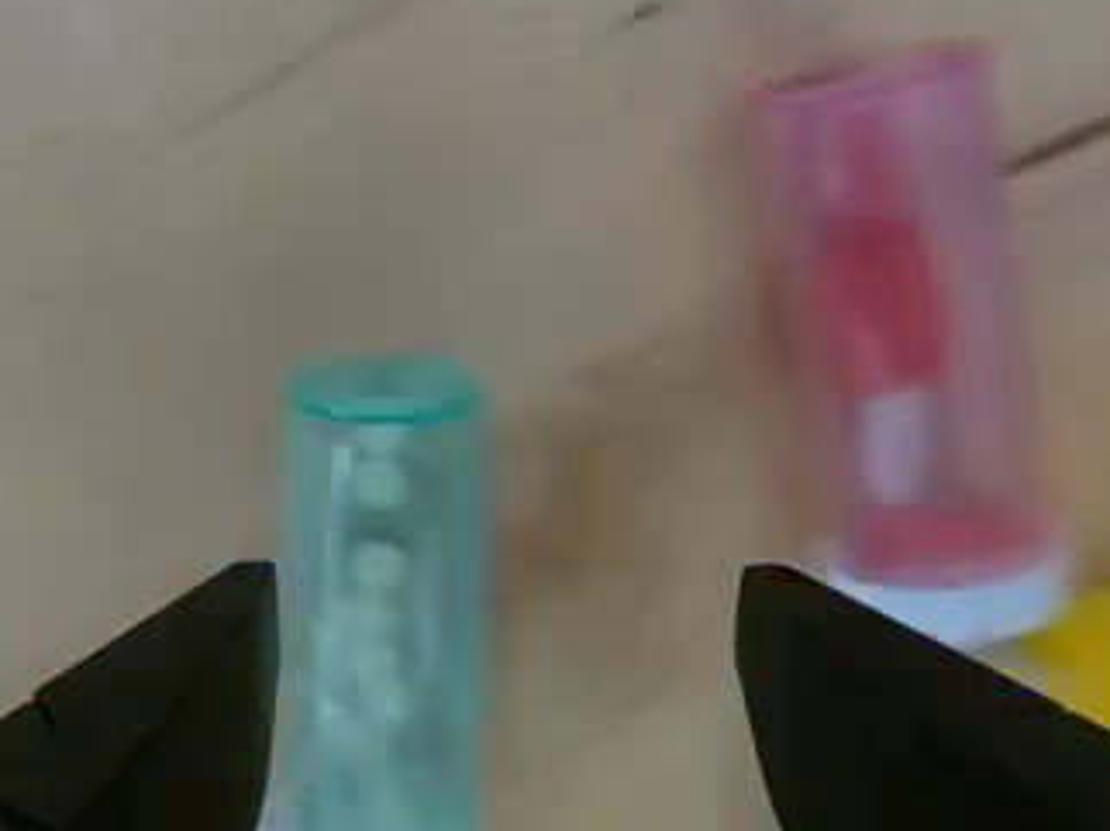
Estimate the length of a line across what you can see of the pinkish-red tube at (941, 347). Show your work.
Actual span ≈ 3.1 cm
Endpoints: (795, 370), (1026, 334)
Apparent span = √((1026 - 795)² + (370 - 334)²) = 234 px
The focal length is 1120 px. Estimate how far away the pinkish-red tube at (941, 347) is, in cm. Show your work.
Depth = focal length · actual span / apparent span = 1120 · 3.1 / 234 = 14.8 cm
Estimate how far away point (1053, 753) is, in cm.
6.8
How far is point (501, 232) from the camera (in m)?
0.141
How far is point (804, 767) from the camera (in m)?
0.091
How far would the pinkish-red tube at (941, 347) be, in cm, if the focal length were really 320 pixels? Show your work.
Depth = focal length · actual span / apparent span = 320 · 3.1 / 234 = 4.2 cm
